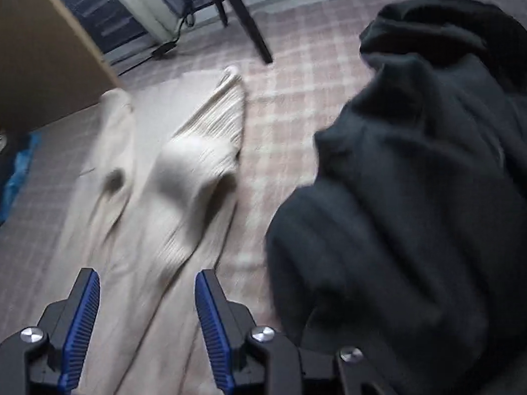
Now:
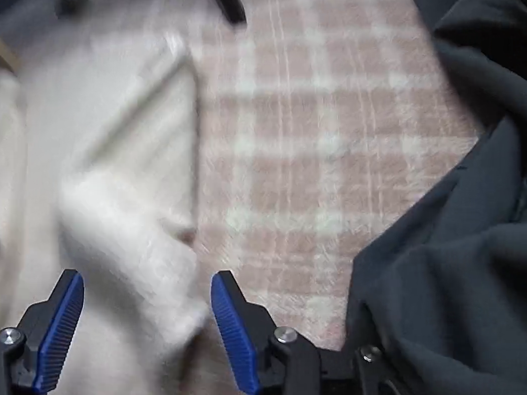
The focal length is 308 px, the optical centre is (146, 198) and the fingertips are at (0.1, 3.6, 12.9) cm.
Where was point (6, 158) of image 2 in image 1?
[123, 135]
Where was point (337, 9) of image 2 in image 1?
[322, 49]
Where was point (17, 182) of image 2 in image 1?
[132, 148]
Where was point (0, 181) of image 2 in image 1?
[122, 147]
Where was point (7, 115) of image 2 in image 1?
[122, 111]
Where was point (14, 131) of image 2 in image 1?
[128, 120]
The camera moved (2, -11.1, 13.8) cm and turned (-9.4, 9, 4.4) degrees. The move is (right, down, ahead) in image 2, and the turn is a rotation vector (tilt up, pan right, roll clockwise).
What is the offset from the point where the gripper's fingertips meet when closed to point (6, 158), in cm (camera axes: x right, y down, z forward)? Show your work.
Match in image 1: (123, 135)
Lens distortion: significant, but it mostly cancels in the depth
Without the rotation = (123, 135) rotated by (9.4, -9, -4.4) degrees = (64, 82)
Shift in y = 82 − 158 = -76 px
Pixels from centre = 82 − 198 = -116 px
Depth = (focal length × move down − pixels from centre × move ahead) / shift = (308 × (-11.1) − (-116) × 13.8) / (-76) = (-3418.8 − (-1600.8)) / (-76) = -1818 / (-76) = 23.9 cm
Right of the camera ≈ -11.8 cm
Down from the camera ≈ -3.4 cm
Offset = (right, down, depth) − fingertips = (-11.8, -3.4, 23.9) − (0.1, 3.6, 12.9) = (-11.9, -7.0, 11.0) cm
Would the fingertips close on that exact spot? no
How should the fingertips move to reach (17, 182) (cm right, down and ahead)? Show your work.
Match in image 1: (132, 148)
Lens distortion: small
Without the rotation = (132, 148) rotated by (9.4, -9, -4.4) degrees = (75, 96)
Shift in y = 96 − 182 = -86 px
Pixels from centre = 96 − 198 = -102 px
Depth = (focal length × move down − pixels from centre × move ahead) / shift = (308 × (-11.1) − (-102) × 13.8) / (-86) = (-3418.8 − (-1407.6)) / (-86) = -2011.2 / (-86) = 23.4 cm
Right of the camera ≈ -10.5 cm
Down from the camera ≈ -1.3 cm
Offset = (right, down, depth) − fingertips = (-10.5, -1.3, 23.4) − (0.1, 3.6, 12.9) = (-10.6, -4.9, 10.5) cm
Would the fingertips close on that exact spot? no
